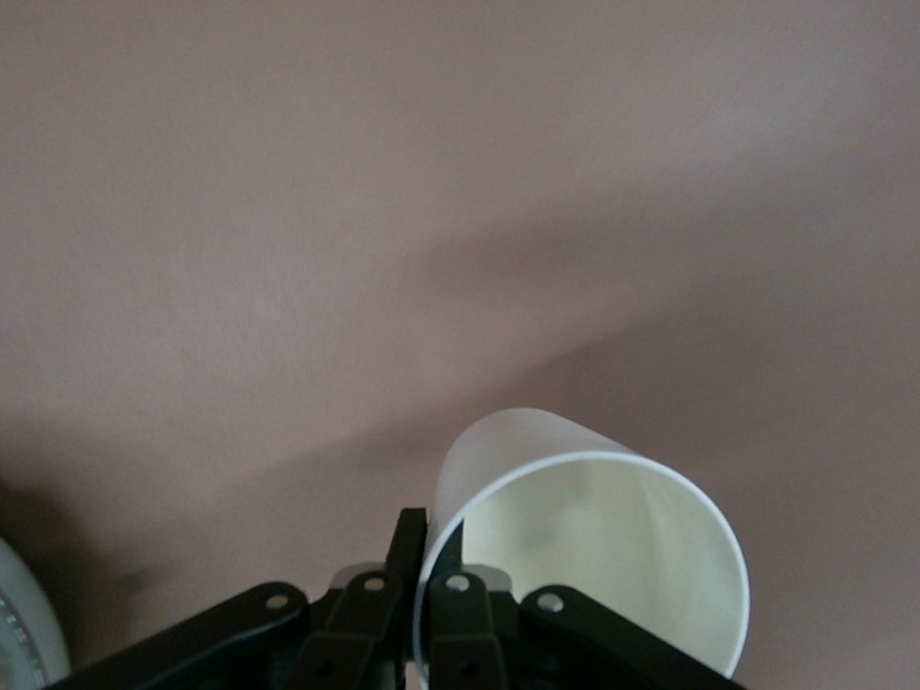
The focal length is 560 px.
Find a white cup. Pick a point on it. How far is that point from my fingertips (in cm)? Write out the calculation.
Where the fingertips would meet: at (429, 561), depth: about 16.4 cm
White cup: at (557, 506), depth: about 20.8 cm
Ahead = object depth - fingertip depth = 20.8 - 16.4 = 4.4 cm
Right of the fingertips: about 4.5 cm
Down from the fingertips: about -0.4 cm
Total distance = sqrt(ahead^2 + right^2 + down^2) = sqrt(4.4^2 + 4.5^2 + (-0.4)^2) = 6.3 cm
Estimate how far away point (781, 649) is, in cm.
31.7
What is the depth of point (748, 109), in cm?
27.6
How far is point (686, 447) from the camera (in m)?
0.298
